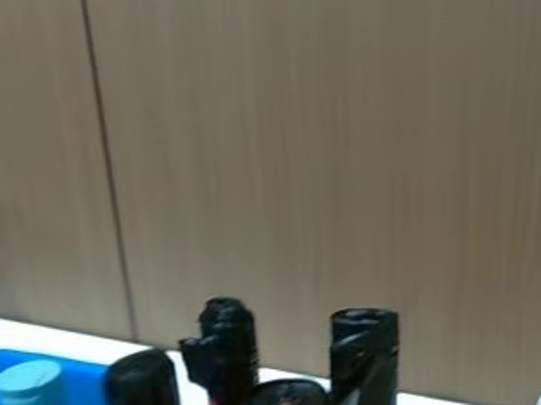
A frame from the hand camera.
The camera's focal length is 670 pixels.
Query: Let me know the depth of point (390, 319). A rough figure will do. Reply in plain English.
Result: Point (390, 319) appears at a camera distance of 42 centimetres.
Query: How much distance separates the camera from point (197, 95)? A rough figure will do. Reply in plain English.
Result: In this image, the depth of point (197, 95) is roughly 67 centimetres.
Query: Which is the far one, point (53, 149) or point (265, 144)? Reply in plain English.
Result: Ranking point (53, 149) and point (265, 144) by depth, the farther comes out as point (53, 149).
Query: the depth at point (151, 248)? A rough figure will do. Reply in plain English.
Result: The distance between the camera and point (151, 248) comes out to 75 centimetres.
Query: Compute the depth of point (192, 261) in camera coordinates. A rough figure will do. Reply in plain English.
Result: The photo places point (192, 261) at a depth of 72 centimetres.
Query: What's the distance from my viewpoint to point (409, 197)? A rough figure will do. Reply in plain English.
Result: Along the camera's viewing axis, point (409, 197) is 59 centimetres out.
